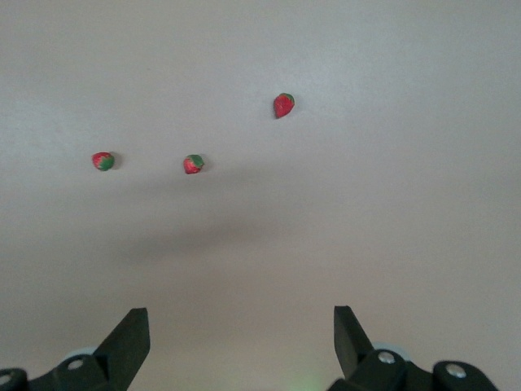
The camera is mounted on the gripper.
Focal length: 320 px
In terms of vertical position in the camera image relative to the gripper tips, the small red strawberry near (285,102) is further up.
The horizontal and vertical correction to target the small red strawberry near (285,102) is 5.0 cm to the right and 17.0 cm up.
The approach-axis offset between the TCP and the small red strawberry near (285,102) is 35.8 cm.
